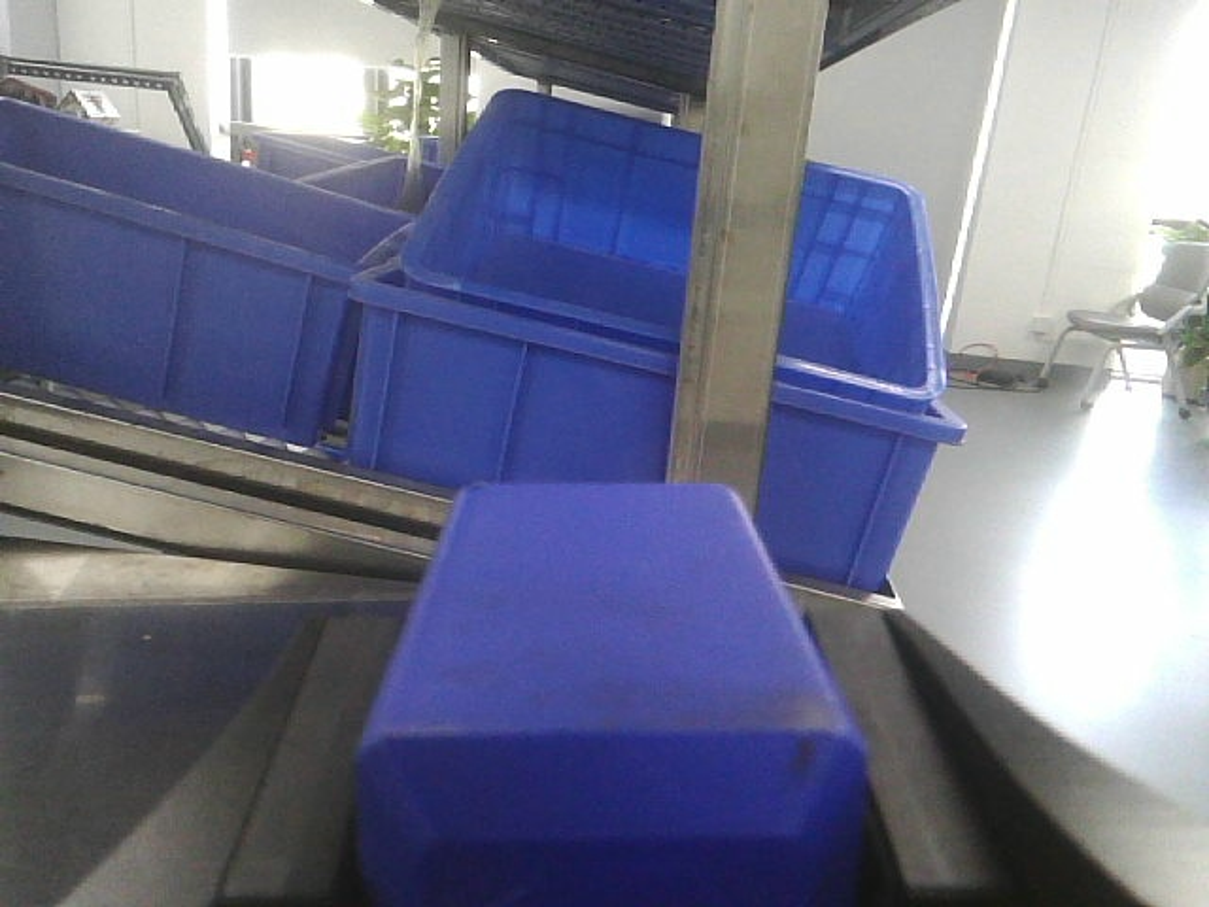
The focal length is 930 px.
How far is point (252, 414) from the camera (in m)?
0.759
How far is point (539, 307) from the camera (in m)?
0.705
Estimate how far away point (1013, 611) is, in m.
2.281
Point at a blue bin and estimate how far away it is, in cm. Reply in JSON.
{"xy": [611, 726], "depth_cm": 7.1}
